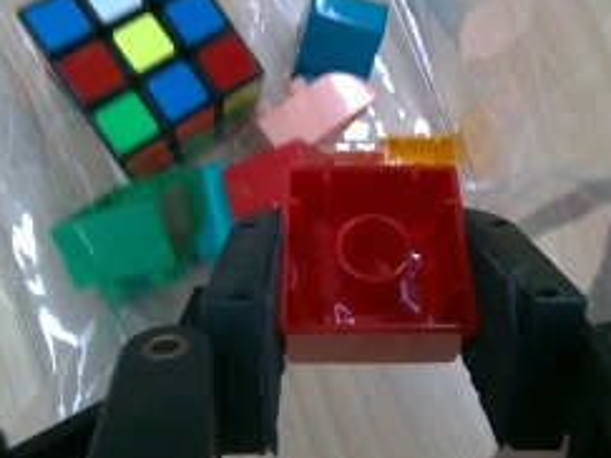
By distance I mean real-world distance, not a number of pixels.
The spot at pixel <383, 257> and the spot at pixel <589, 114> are 0.229 m apart.
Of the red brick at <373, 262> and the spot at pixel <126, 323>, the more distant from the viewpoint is the spot at pixel <126, 323>.
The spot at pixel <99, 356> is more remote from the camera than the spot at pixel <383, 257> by 0.115 m.
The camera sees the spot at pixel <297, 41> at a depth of 0.235 m.
